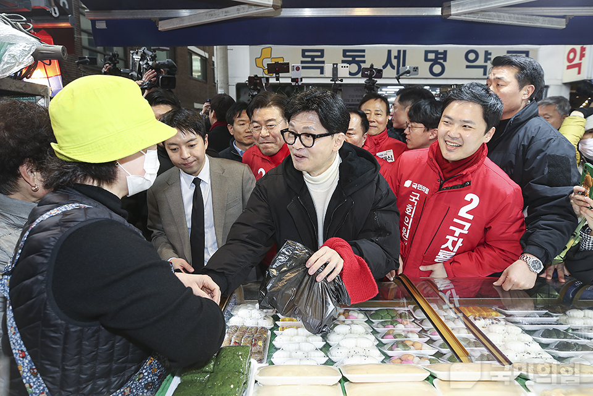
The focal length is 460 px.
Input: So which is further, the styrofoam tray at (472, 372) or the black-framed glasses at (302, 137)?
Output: the black-framed glasses
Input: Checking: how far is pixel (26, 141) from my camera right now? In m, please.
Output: 1.31m
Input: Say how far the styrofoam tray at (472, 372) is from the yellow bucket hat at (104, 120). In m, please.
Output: 1.08m
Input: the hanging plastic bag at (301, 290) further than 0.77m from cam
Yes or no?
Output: yes
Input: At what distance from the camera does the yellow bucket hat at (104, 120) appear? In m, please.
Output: 1.03m
